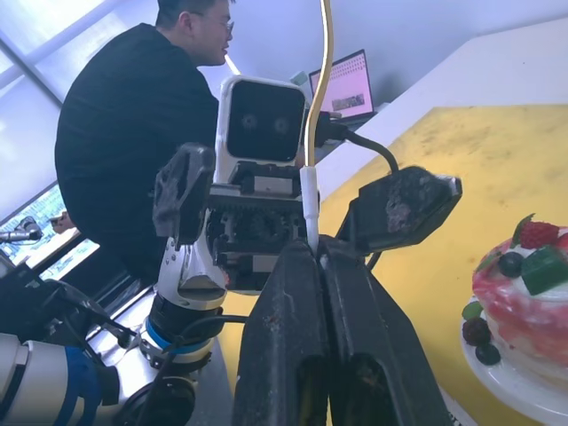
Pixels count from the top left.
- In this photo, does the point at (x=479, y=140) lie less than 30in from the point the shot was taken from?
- yes
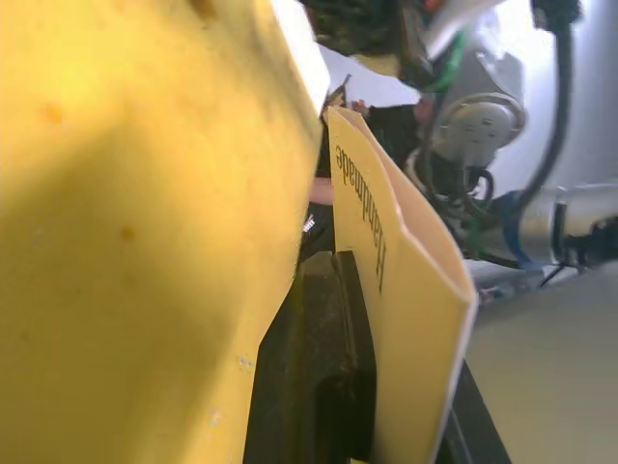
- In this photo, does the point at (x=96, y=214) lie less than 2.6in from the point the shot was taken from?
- no
